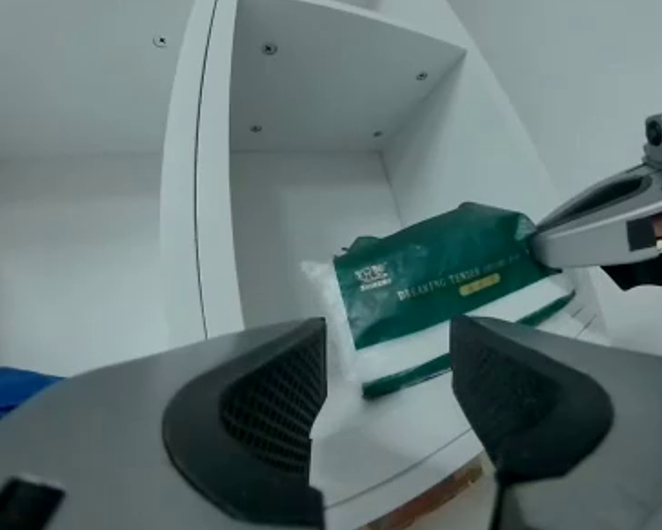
Q1. closer to camera: point <248, 110> or point <455, 425>?
A1. Point <455, 425>.

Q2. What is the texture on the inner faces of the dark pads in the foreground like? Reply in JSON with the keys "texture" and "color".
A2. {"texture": "grid-like", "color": "black"}

Q3. Would point <453, 104> be more than 23 inches from the camera in this shot?
A3. Nope.

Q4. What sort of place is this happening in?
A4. It is inside a plain white cabinet or shelving unit with open compartments.

Q5. Tell me which of point <577, 294> and the pack at <439, 281> sits nearer to the lens.
A5. The pack at <439, 281>.

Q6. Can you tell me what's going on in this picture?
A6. A gripper at the right holds the corner of a green and white package in a white shelf compartment, while another gripper's dark-padded jaws are open in the foreground.

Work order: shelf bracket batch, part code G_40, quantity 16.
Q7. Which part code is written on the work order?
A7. The part code is G_40.

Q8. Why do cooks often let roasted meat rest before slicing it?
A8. Resting helps the meat hold on to its juices when it is cut.

Q9. Now determine: point <626, 148> or point <408, 301>, which is farther from the camera?
A9. Point <626, 148>.

